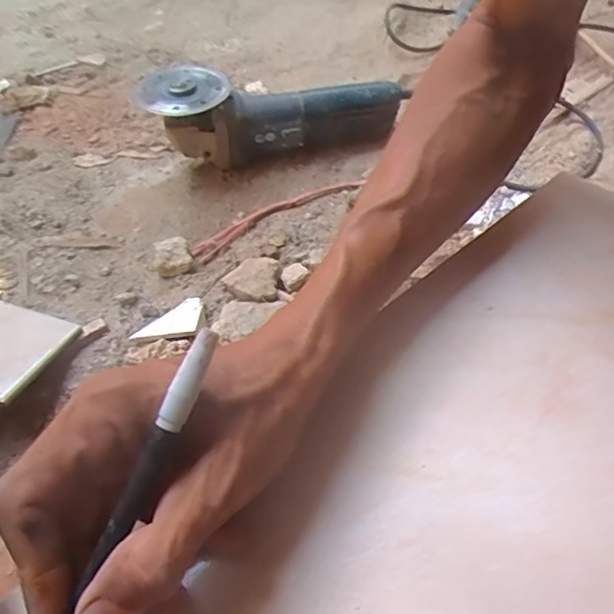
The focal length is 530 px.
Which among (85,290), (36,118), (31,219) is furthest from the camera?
(36,118)

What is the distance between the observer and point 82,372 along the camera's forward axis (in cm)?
44.0

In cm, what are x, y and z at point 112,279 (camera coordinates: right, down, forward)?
(-18.7, -2.6, 50.7)

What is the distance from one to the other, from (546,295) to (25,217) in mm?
515

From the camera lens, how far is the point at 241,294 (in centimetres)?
46.0

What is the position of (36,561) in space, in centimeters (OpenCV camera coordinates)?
(-9.3, 8.8, 18.2)

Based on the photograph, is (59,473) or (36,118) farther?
(36,118)

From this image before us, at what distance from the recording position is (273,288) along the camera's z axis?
46.1cm

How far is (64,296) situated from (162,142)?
0.259 m

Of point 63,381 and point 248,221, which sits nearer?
point 63,381

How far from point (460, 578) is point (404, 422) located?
0.076m

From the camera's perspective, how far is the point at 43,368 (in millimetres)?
423

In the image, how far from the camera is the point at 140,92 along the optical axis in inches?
20.92

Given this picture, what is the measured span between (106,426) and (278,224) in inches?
14.44

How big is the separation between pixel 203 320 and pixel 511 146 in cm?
27.3

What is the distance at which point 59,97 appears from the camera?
29.20 inches

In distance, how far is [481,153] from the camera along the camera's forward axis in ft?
1.050

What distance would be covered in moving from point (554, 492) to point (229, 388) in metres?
0.165

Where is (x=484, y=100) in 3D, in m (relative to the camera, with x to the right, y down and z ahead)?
(0.107, -0.124, 0.317)

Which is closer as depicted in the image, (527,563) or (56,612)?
(56,612)

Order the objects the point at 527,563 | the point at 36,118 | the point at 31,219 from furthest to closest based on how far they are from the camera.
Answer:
the point at 36,118 > the point at 31,219 > the point at 527,563

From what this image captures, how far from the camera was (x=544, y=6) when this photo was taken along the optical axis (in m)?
0.320

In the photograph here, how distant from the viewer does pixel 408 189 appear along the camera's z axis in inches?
11.64
